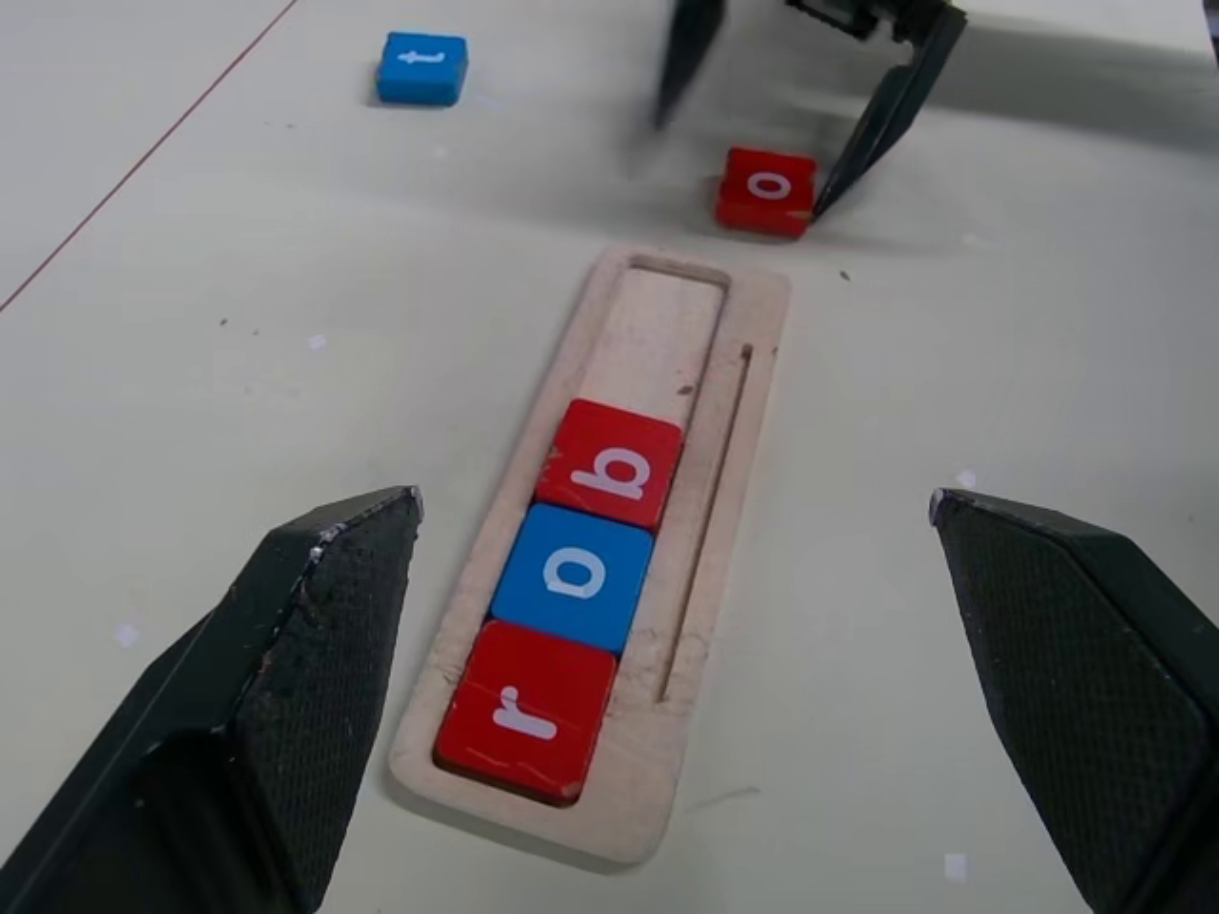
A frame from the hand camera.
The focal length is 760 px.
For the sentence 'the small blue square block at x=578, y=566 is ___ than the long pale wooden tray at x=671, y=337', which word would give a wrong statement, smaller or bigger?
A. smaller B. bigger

B.

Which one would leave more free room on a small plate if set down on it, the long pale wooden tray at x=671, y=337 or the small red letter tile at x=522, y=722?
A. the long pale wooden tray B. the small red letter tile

B.

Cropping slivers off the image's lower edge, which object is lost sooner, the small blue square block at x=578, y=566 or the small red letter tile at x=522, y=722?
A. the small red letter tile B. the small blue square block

A.

